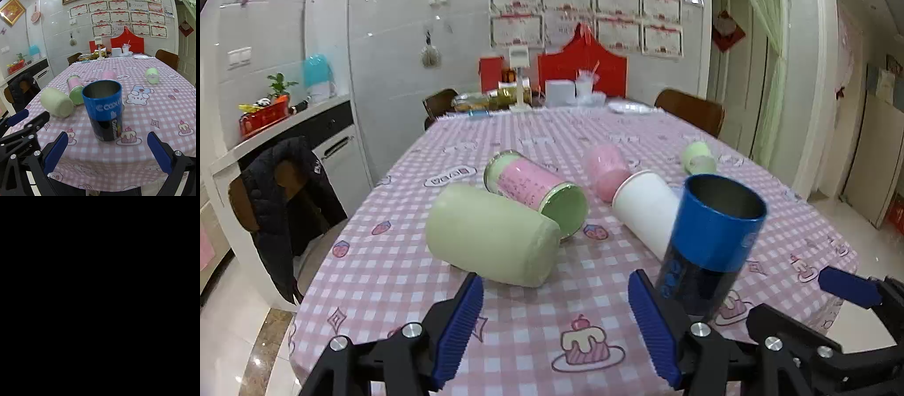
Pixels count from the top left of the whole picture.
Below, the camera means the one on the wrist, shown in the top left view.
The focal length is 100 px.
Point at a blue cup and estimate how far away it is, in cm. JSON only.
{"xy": [103, 111], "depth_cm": 14.6}
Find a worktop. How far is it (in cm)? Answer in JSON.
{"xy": [164, 112], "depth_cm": 24.8}
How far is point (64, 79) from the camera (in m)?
0.562
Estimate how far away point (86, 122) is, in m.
0.256
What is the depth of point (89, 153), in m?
0.185
